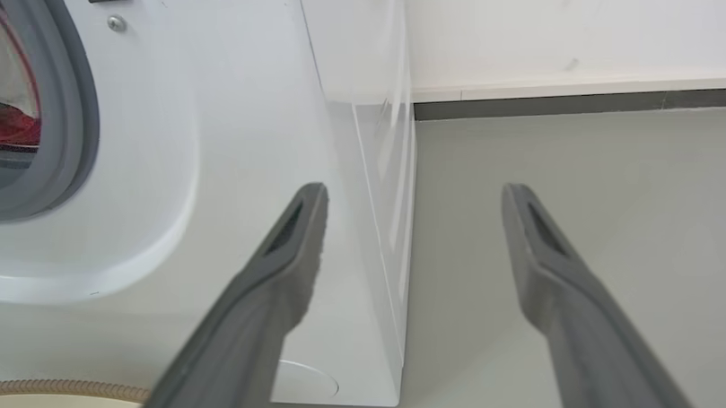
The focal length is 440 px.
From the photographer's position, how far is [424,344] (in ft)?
1.875

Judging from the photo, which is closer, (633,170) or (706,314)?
(706,314)

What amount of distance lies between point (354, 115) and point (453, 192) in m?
0.488

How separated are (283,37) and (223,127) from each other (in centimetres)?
6.7

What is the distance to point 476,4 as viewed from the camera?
0.735 metres

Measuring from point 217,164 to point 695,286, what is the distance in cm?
60.9

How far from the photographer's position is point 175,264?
340mm

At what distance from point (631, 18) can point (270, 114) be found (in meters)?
0.746

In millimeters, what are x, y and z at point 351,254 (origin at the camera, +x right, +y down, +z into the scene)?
(-8, 34, 312)

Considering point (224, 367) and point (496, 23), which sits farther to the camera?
point (496, 23)

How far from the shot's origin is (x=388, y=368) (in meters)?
0.434

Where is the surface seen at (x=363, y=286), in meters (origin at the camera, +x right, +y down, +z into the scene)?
(0.001, 0.061, 0.338)

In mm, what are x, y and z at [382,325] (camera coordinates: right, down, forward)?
(17, 104, 389)

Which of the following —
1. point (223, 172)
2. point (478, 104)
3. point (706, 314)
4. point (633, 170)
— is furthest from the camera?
point (478, 104)

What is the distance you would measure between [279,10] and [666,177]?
28.92 inches

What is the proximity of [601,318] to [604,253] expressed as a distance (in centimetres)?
62.2

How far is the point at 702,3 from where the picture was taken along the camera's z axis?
0.662m

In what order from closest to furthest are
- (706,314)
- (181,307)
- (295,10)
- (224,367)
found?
(224,367) → (295,10) → (181,307) → (706,314)

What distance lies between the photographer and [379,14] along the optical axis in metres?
0.416

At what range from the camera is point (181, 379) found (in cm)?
6.7

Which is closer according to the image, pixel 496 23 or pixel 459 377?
pixel 459 377

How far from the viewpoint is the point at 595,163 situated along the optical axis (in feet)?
2.427

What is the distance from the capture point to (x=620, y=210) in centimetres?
65.9
